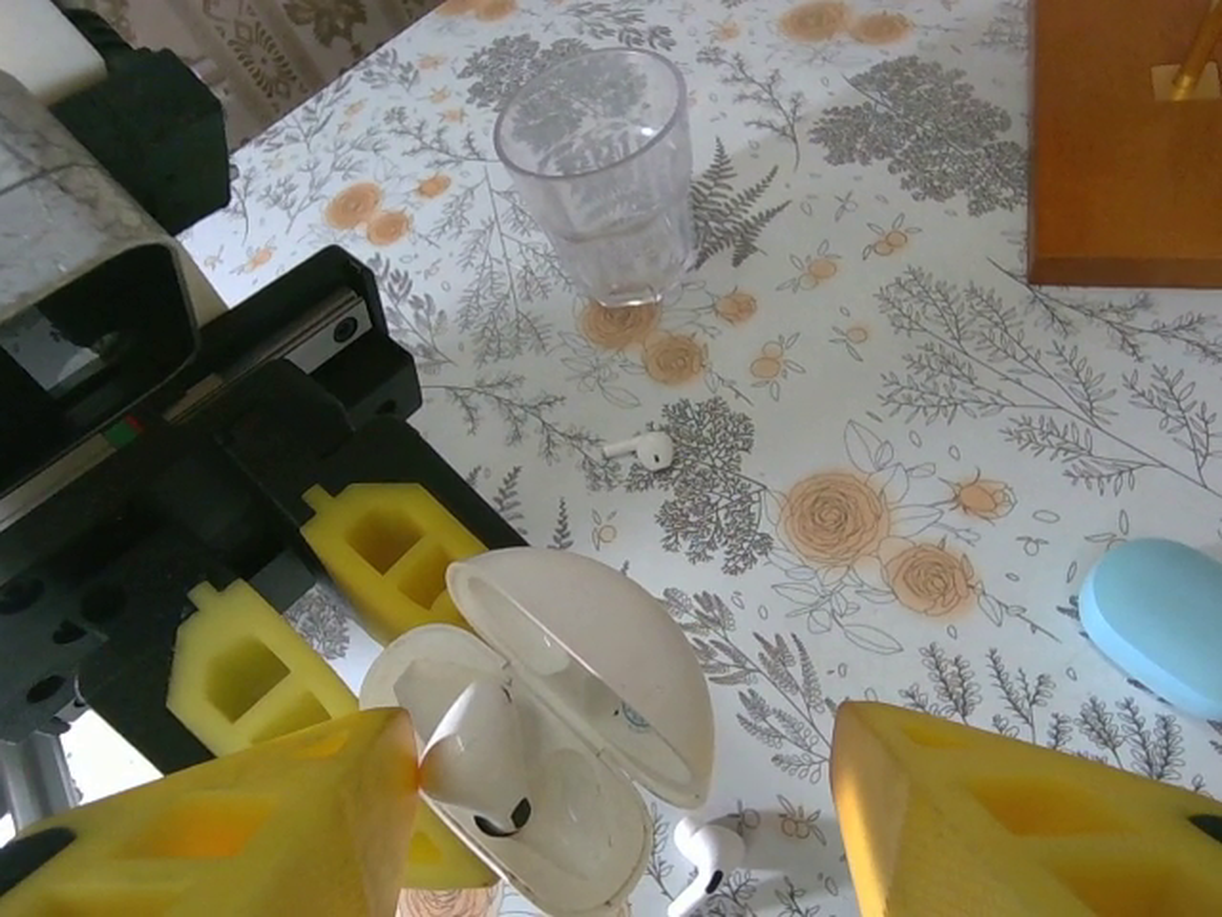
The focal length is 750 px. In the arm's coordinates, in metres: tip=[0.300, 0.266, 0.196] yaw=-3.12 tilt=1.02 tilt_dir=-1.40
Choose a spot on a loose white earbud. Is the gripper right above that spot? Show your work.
Loose white earbud: at (709, 856)
Going straight down, the gripper lands at: (644, 758)
Gap right in the image ≈ -0.013 m (measured in the arm's xy plane; from this camera angle, the point appears right of the landing spot)
Gap up in the image ≈ -0.002 m
Image right, in the arm's axes = (cos(yaw), sin(yaw)) = (cos(-3.12), sin(-3.12)) = (-1.000, -0.022)
Image up, in the arm's axes = (-sin(yaw), cos(yaw)) = (0.022, -1.000)
Move = gap right × image right + gap up × image up = -0.013 × (-1.000, -0.022) + (-0.002) × (0.022, -1.000) = (0.013, 0.002) m
Target = tip + move = (0.300, 0.266) + (0.013, 0.002) = (0.313, 0.268) m
Length of the move = √(0.013² + 0.002²) = 0.013 m
Lined up (within 0.02 m)? 0.013 < 0.02, so yes
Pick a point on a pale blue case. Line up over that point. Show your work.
Pale blue case: at (1161, 619)
Going straight down, the gripper lands at: (644, 758)
Gap right in the image ≈ 0.130 m
Gap up in the image ≈ 0.055 m
Image right, in the arm's axes = (cos(yaw), sin(yaw)) = (cos(-3.12), sin(-3.12)) = (-1.000, -0.022)
Image up, in the arm's axes = (-sin(yaw), cos(yaw)) = (0.022, -1.000)
Move = gap right × image right + gap up × image up = 0.130 × (-1.000, -0.022) + 0.055 × (0.022, -1.000) = (-0.129, -0.058) m
Target = tip + move = (0.300, 0.266) + (-0.129, -0.058) = (0.171, 0.208) m
Length of the move = √((-0.129)² + (-0.058)²) = 0.141 m
Already lined up (within 0.02 m)? 0.141 ≥ 0.02, so no
